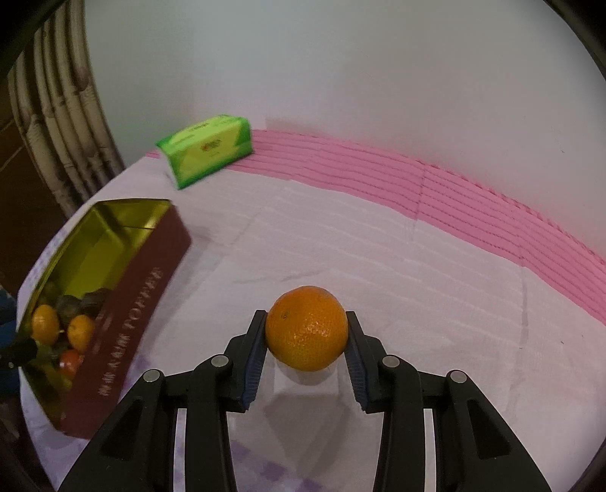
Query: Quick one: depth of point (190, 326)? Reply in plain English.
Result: The camera is 6.3 in from point (190, 326).
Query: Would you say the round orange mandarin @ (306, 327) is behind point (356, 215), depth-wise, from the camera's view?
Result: No
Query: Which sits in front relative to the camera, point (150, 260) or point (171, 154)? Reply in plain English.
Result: Point (150, 260), I think.
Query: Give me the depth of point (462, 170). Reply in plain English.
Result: Somewhere near 10.9 in.
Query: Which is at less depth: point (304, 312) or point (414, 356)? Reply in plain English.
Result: That would be point (304, 312).
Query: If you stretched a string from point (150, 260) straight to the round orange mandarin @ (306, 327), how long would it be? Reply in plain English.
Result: It comes to 5.9 in.
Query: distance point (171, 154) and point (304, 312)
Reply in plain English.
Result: They're about 11.1 in apart.
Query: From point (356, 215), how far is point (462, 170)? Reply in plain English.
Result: Somewhere around 8.3 in.
